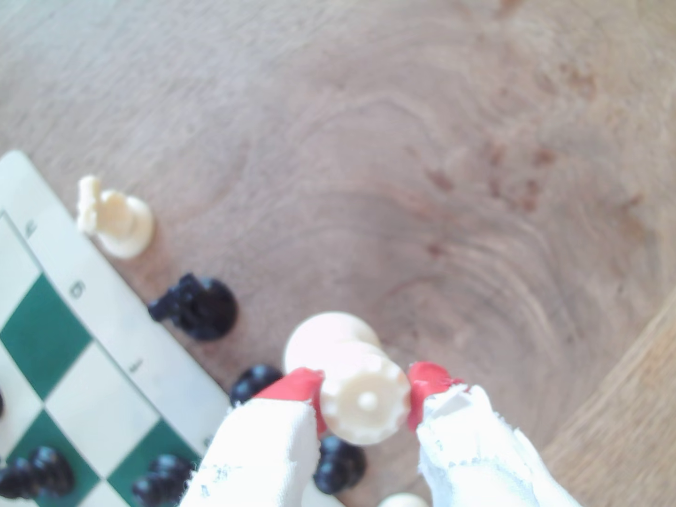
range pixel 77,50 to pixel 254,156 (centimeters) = 11
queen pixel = 364,401
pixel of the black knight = 197,307
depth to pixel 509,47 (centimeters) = 21
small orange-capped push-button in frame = No.
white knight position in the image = 115,216
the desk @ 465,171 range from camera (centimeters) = 20
